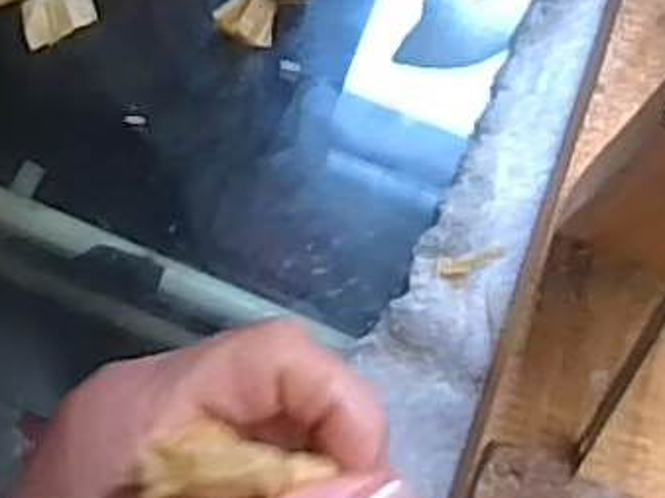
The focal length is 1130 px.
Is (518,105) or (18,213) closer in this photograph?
(518,105)

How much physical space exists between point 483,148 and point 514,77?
0.083 feet

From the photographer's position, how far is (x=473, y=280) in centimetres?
34.7

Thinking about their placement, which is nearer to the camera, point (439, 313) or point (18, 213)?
point (439, 313)

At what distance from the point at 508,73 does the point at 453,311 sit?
0.256ft

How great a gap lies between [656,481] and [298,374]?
0.132 metres

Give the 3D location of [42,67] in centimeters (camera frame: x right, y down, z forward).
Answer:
(-19.3, -12.0, 74.2)

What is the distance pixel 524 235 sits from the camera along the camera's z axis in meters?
0.351

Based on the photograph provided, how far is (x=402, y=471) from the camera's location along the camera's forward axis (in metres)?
0.334

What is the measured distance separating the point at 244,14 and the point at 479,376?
0.428 ft

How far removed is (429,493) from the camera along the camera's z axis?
1.095 feet

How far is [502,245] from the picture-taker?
1.146 ft

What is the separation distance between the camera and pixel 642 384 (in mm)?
328

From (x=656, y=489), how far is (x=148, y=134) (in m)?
0.511

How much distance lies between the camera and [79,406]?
245 millimetres

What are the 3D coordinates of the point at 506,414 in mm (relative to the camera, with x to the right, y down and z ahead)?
(49, 47, 323)

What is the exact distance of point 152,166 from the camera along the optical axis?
0.770 metres

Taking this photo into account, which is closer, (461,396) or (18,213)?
(461,396)

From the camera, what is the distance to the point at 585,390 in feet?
1.067

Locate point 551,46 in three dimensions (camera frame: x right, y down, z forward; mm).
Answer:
(68, -63, 360)
